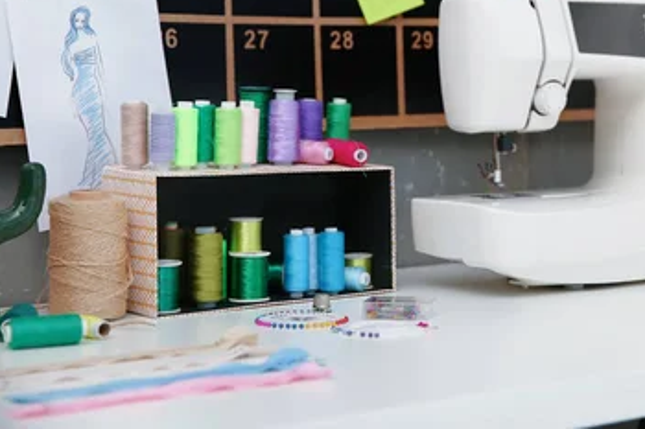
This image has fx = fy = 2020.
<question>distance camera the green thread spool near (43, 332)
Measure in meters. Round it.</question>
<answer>About 1.6 m</answer>
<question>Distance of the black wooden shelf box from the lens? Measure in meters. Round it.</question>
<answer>About 2.0 m</answer>
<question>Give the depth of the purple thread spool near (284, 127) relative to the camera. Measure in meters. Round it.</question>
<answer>About 1.9 m</answer>
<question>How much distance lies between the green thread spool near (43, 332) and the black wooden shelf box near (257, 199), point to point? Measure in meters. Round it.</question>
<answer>About 0.4 m</answer>
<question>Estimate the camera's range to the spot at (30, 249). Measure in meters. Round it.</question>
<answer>About 1.9 m</answer>
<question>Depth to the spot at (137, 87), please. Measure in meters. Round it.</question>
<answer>About 1.9 m</answer>
